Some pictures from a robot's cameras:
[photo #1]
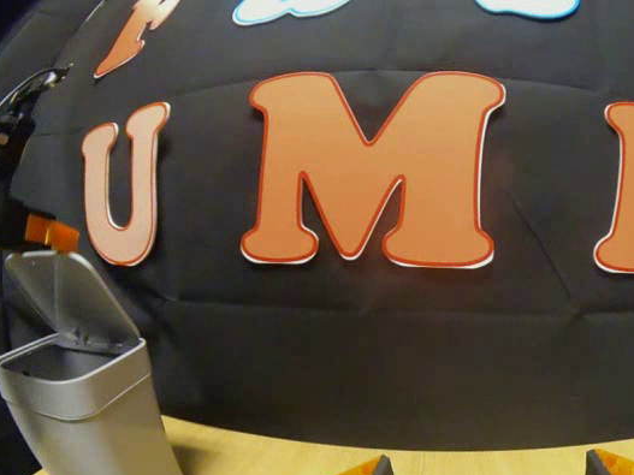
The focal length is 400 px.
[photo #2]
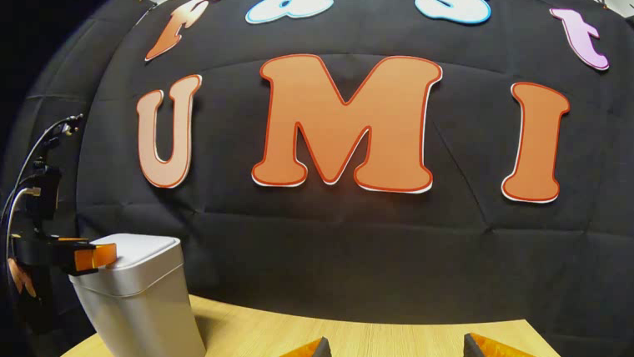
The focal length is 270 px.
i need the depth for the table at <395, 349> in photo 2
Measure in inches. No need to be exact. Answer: 18 in
